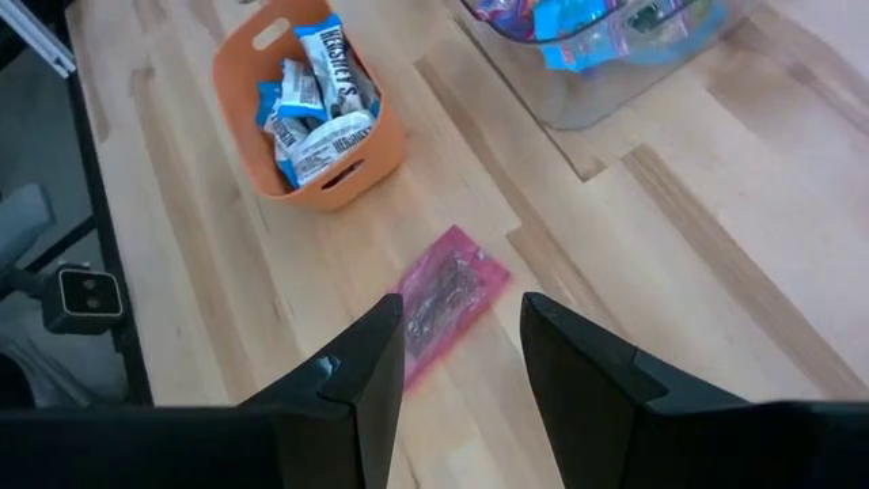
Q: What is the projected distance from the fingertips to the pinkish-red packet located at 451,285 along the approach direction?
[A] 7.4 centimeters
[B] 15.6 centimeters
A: B
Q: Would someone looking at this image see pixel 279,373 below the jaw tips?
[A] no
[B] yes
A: B
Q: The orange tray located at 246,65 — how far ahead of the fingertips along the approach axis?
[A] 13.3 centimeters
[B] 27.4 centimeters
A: B
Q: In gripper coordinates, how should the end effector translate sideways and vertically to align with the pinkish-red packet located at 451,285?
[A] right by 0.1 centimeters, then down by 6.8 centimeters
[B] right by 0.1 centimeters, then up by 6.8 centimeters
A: A
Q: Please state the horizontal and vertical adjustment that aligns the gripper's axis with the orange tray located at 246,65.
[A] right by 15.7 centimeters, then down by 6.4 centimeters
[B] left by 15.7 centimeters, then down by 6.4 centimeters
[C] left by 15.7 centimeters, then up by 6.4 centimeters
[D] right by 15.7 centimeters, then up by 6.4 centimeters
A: C
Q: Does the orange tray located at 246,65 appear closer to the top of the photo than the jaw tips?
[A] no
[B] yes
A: B
